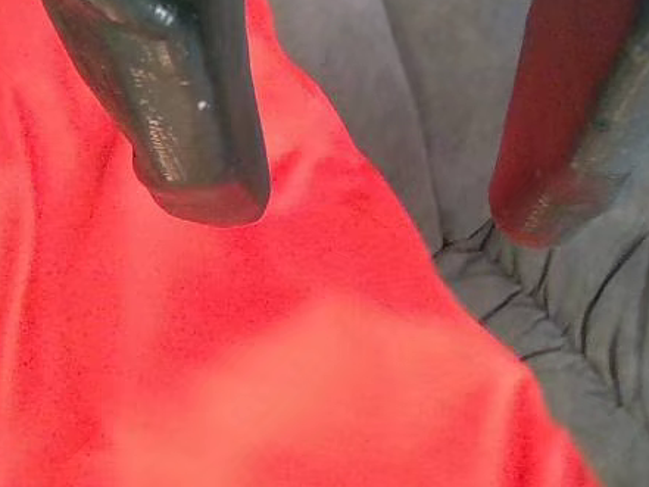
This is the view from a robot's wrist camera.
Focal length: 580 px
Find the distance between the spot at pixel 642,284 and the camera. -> Looks like 0.611 meters.
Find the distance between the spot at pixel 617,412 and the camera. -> Looks like 0.579 meters.
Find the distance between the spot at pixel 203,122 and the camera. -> Looks like 0.065 meters.
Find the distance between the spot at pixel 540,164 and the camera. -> Looks like 0.080 meters.
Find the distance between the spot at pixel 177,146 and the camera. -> Looks like 0.067 meters.
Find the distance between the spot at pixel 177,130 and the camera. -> Looks like 0.065 meters.
